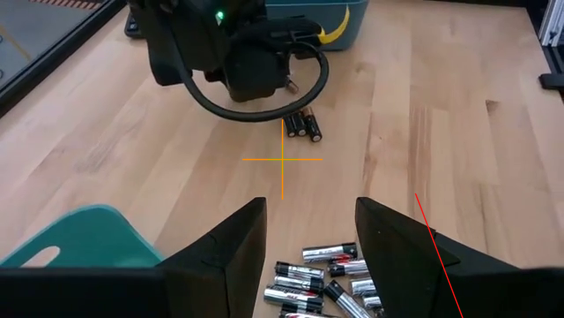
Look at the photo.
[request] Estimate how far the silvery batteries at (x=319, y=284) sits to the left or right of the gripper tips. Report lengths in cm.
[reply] right 1.9 cm
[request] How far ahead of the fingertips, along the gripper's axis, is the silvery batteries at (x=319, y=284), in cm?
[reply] 9.5 cm
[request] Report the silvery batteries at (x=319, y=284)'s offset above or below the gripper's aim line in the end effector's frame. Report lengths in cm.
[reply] down 12.5 cm
